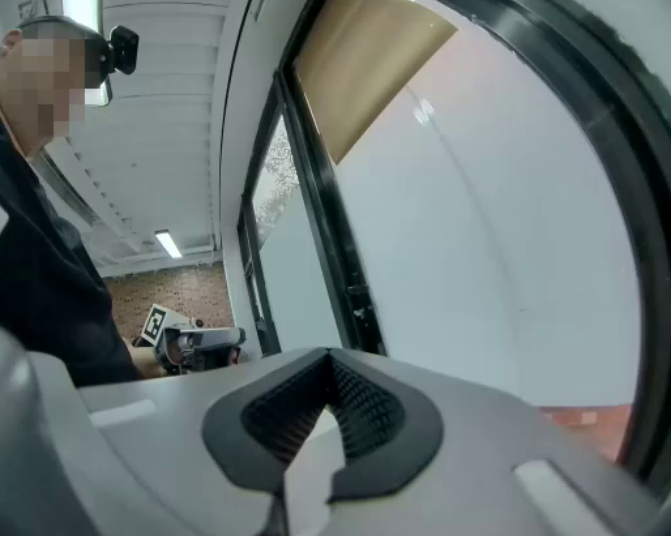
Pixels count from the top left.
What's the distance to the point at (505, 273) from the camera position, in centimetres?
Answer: I'd say 33.0 centimetres.
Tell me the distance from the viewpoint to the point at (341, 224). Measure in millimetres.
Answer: About 749 millimetres.
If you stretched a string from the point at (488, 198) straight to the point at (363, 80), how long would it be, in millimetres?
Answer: Somewhere around 542 millimetres.
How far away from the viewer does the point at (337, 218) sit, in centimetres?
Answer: Estimated at 75.7 centimetres.
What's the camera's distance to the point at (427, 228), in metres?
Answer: Depth: 0.470 metres.
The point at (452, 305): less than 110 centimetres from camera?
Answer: Yes
